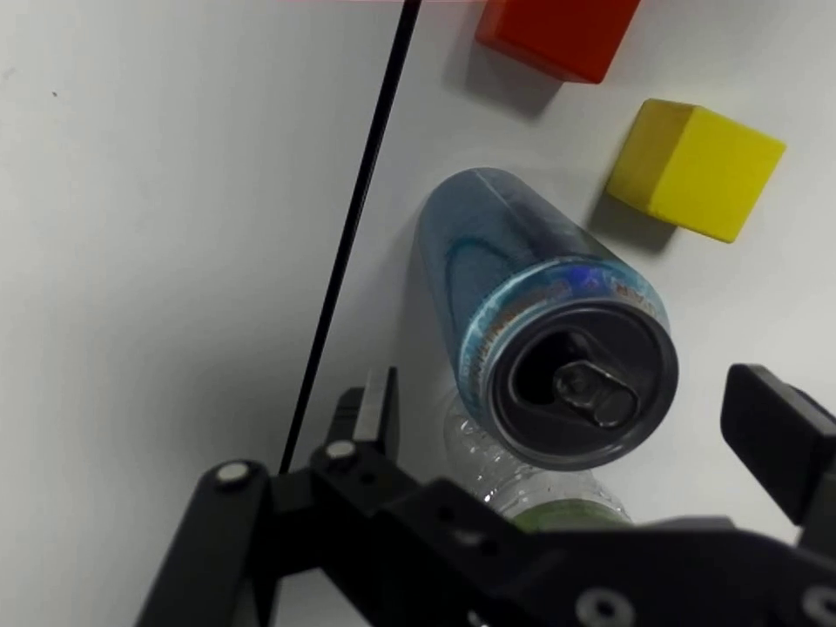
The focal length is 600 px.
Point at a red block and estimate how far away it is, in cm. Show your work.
Pixel: (562, 36)
Endpoints: (480, 41), (620, 41)
Apparent size = 620 - 480 = 140 px
Physical size ~ 5.9 cm
Distance from the camera = focal length * physical size / apparent size = 600 * 5.9 / 140 = 25.3 cm
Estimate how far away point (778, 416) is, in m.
0.137
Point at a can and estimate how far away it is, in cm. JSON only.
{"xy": [549, 312], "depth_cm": 15.4}
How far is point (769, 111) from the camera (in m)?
0.309
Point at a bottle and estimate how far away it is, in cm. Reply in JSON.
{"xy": [546, 499], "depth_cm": 24.1}
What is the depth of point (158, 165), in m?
0.286
